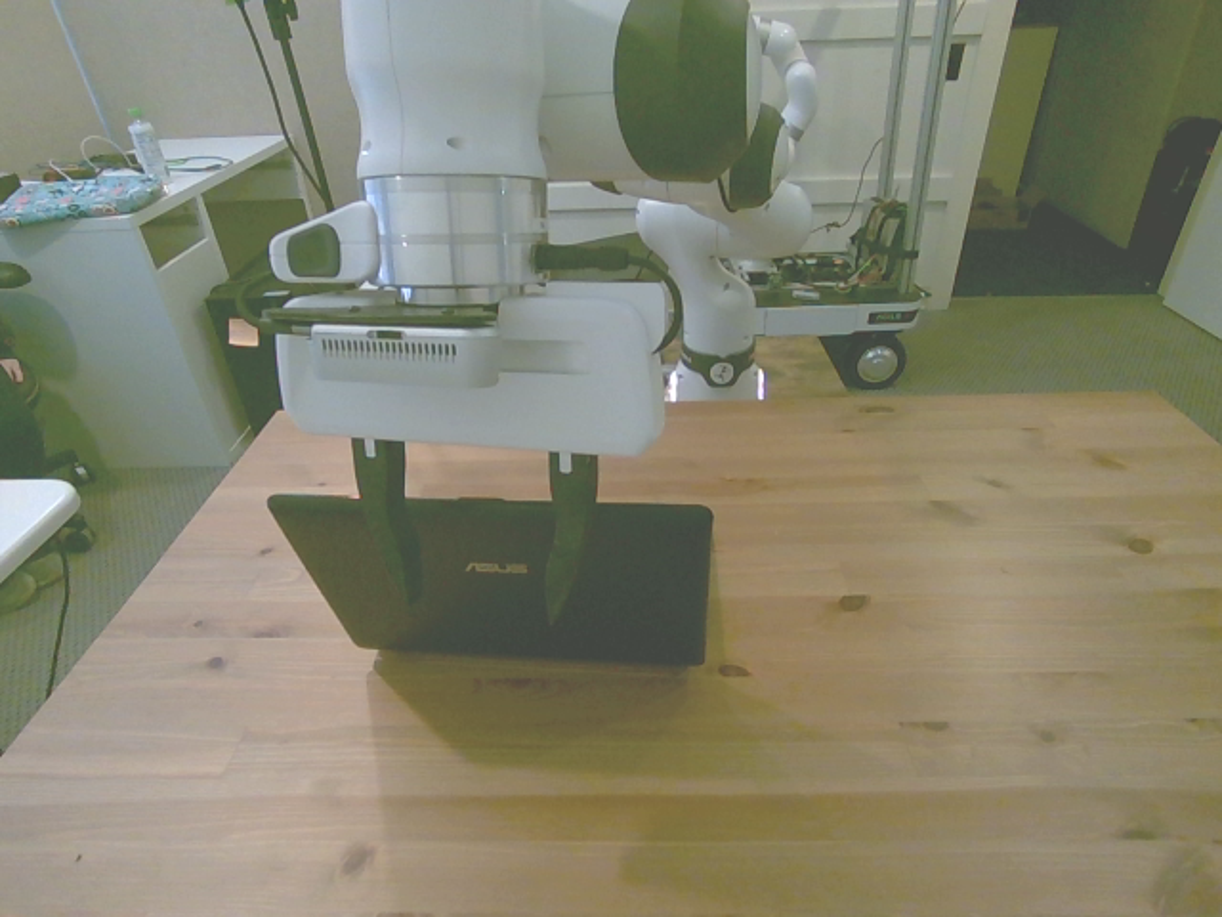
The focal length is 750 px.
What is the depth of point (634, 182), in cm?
75.8
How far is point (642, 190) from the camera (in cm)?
76.6
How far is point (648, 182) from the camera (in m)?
0.752
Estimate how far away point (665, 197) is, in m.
0.771
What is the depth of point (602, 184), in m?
0.774
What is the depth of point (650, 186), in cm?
75.6
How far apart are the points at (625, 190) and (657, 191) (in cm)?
3.6
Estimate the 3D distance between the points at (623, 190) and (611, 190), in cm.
1.3
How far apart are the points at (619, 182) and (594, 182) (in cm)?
2.8
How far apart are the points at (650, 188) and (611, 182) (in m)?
0.041
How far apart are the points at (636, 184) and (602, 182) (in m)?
0.037
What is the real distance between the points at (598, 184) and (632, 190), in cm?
3.7
